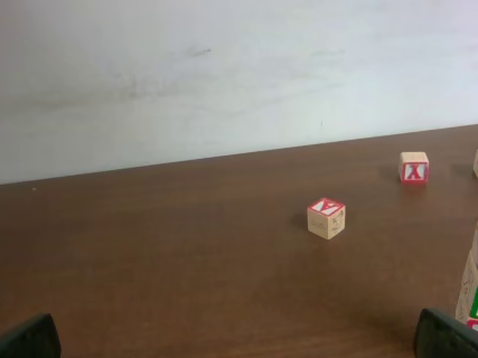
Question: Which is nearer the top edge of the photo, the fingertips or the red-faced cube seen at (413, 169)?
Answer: The red-faced cube seen at (413, 169) is nearer the top of the photo than the fingertips.

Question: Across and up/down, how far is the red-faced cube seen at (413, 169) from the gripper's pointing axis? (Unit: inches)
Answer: You'd move 8.8 in to the right and 3.7 in down.

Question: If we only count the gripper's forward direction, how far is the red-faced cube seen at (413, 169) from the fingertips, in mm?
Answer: 366 mm forward.

